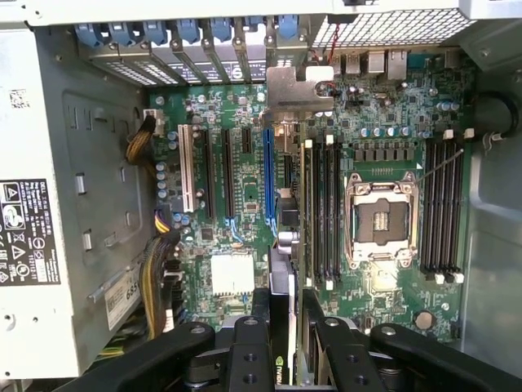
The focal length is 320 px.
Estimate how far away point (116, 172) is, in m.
0.259
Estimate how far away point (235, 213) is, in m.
0.331
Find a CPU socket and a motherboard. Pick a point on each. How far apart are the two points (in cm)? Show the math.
CPU socket: pixel (381, 210), depth ~ 33.1 cm
Motherboard: pixel (364, 159), depth ~ 32.0 cm
Difference across the image ~ 5.5 cm
Depth difference = 33.1 - 32.0 = 1.1 cm
Total distance = sqrt(difference across the image**2 + depth difference**2) = sqrt(5.5**2 + 1.1**2) = 5.6 cm
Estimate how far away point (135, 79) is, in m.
0.274
